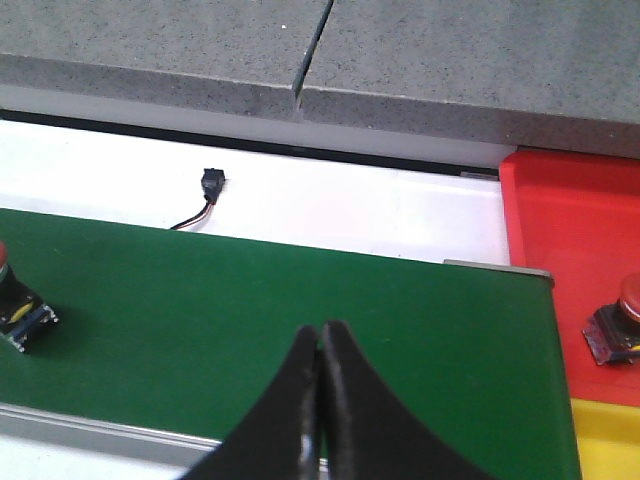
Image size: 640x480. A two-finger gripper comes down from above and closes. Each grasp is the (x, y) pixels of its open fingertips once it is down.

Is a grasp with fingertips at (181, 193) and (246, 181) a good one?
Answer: Yes

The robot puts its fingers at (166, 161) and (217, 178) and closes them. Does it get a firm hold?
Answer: No

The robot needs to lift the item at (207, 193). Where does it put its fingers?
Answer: [[193, 188], [234, 188]]

